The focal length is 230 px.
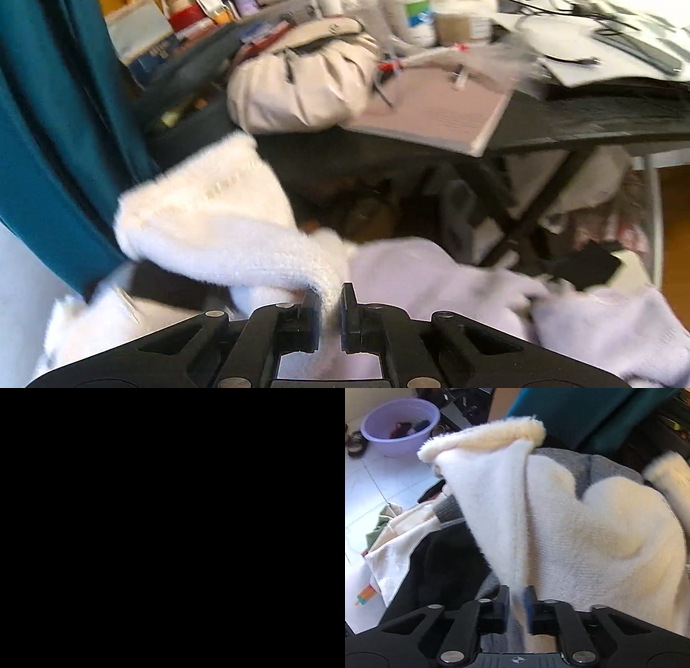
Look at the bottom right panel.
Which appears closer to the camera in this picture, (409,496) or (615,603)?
(615,603)

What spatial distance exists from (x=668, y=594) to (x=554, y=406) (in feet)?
1.11

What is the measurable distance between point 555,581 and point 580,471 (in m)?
0.17

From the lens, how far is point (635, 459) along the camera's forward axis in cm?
39.5

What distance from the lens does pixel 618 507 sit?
0.691 ft

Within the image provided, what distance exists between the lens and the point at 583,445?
1.371 feet

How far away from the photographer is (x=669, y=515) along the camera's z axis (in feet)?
0.76

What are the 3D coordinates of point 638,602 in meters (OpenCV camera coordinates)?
(0.104, 0.063, 0.166)

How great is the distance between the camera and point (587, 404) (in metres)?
0.33

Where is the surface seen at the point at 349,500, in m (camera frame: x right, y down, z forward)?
(-0.820, -0.148, 0.876)

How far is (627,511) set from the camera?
8.41 inches

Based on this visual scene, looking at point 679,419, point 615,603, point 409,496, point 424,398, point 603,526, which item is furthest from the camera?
point 424,398

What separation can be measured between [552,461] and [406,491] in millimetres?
957

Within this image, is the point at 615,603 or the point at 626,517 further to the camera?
the point at 626,517

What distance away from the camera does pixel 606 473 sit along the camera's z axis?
0.28 m

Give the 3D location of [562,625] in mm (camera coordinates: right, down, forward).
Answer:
(17, 37, 79)

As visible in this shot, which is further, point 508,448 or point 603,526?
point 508,448

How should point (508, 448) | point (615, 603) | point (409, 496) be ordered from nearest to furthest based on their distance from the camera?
1. point (615, 603)
2. point (508, 448)
3. point (409, 496)

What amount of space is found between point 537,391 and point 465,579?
0.33 meters

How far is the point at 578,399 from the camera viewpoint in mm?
326

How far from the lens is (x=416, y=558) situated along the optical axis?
0.25 meters

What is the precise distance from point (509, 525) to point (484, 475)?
10.0 centimetres

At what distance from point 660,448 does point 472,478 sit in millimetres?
437
